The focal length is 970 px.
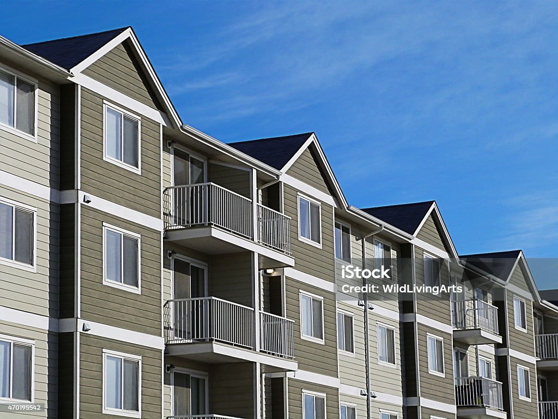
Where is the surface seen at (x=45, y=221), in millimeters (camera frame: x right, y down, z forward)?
(-5289, 265, 21938)

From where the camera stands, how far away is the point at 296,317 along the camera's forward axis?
31219 mm

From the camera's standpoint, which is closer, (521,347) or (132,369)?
(132,369)

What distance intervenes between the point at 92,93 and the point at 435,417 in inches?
898

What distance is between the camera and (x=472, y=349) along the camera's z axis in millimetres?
46750

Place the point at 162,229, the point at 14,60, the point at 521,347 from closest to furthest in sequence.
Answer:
the point at 14,60
the point at 162,229
the point at 521,347

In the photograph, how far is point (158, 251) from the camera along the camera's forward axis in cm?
2523

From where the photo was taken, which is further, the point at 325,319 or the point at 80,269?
the point at 325,319

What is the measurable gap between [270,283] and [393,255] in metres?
10.8

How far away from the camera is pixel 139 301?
24.2 m

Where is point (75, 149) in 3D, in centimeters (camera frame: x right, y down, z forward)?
(-475, -139, 2262)

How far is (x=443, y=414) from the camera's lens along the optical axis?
134ft

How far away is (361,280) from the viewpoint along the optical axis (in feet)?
123

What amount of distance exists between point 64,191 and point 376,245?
1904cm

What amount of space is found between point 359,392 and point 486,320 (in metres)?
12.0

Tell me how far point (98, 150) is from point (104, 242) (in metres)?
2.24

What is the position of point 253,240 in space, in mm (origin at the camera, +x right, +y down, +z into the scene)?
(-744, 903, 28422)

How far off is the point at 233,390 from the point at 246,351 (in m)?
1.51

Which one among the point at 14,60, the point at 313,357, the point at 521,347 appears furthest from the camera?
the point at 521,347

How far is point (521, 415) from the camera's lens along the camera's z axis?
49.0m

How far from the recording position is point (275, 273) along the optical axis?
101 feet

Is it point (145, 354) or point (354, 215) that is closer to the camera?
point (145, 354)

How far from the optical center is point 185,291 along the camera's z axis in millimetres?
27625
